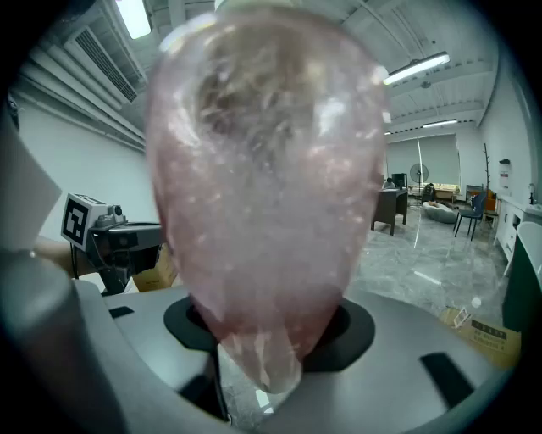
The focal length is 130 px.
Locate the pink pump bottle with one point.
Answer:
(267, 187)

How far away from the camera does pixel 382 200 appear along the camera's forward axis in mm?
1916

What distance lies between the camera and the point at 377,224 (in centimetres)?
238.7
